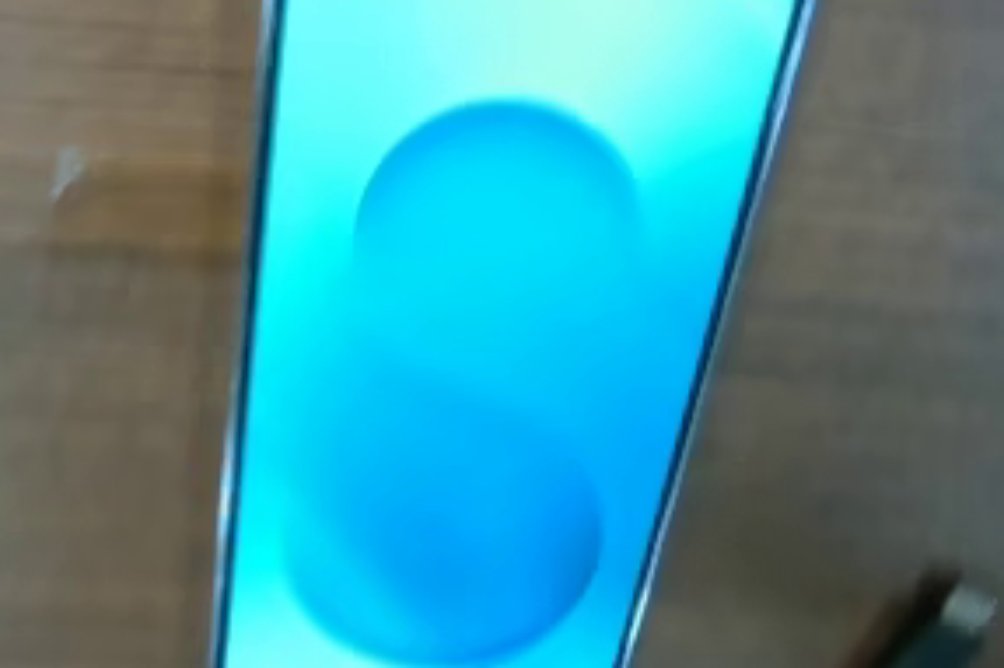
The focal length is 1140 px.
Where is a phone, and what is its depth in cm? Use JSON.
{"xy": [529, 47], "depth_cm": 15.3}
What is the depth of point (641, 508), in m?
0.18
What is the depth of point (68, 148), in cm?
16.4
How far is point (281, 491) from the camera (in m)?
0.18
